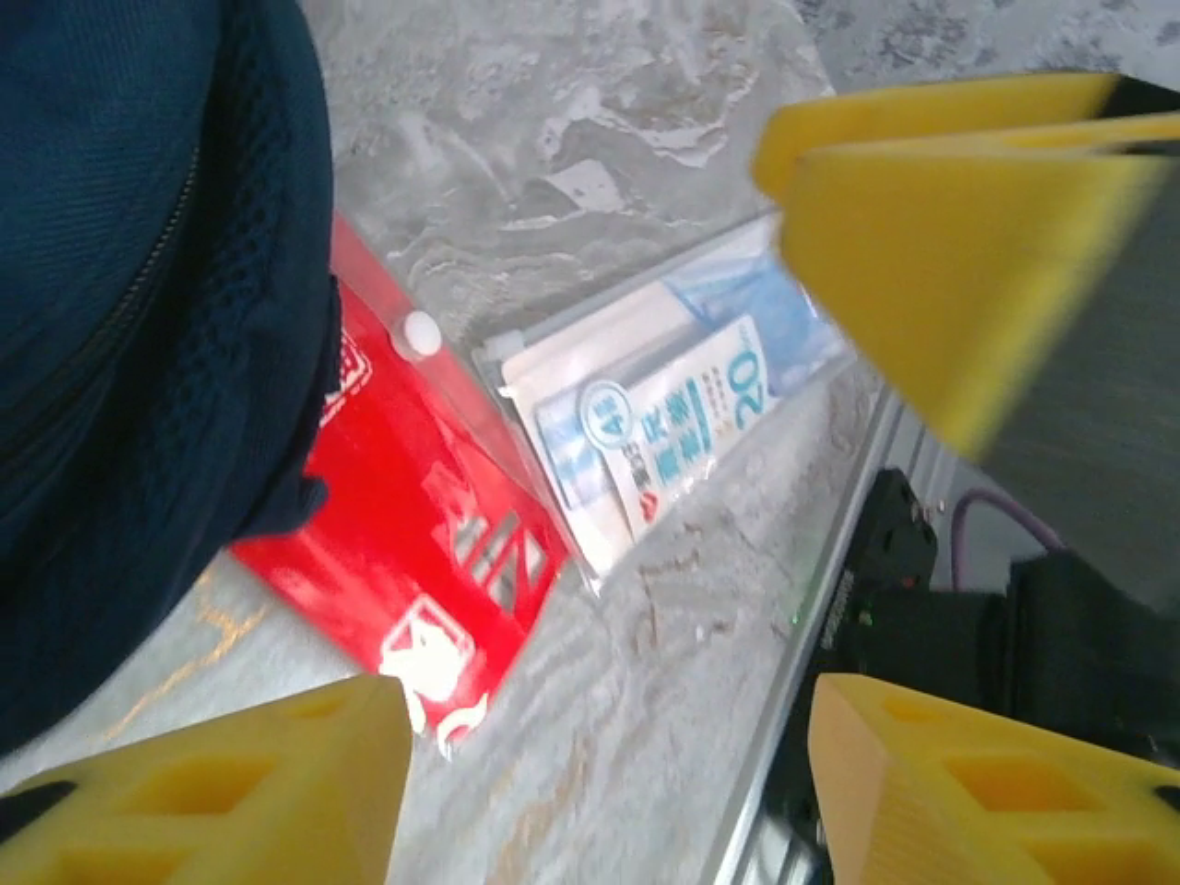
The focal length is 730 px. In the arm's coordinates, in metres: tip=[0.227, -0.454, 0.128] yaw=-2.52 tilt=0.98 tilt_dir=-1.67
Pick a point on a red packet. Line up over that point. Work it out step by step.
Red packet: at (428, 563)
Going straight down, the gripper lands at: (289, 667)
Gap right in the picture: about 0.031 m
Gap up in the picture: about 0.026 m
Picture right, in the arm's axes = (cos(yaw), sin(yaw)) = (cos(-2.52), sin(-2.52)) = (-0.813, -0.582)
Picture up, in the arm's axes = (-sin(yaw), cos(yaw)) = (0.582, -0.813)
Move = gap right * picture right + gap up * picture up = 0.031 * (-0.813, -0.582) + 0.026 * (0.582, -0.813) = (-0.010, -0.039) m
Target = tip + move = (0.227, -0.454) + (-0.010, -0.039) = (0.217, -0.493) m
Length of the move = sqrt((-0.010)^2 + (-0.039)^2) = 0.040 m
Lined up before moving (within 0.02 m)? 0.040 >= 0.02, so no
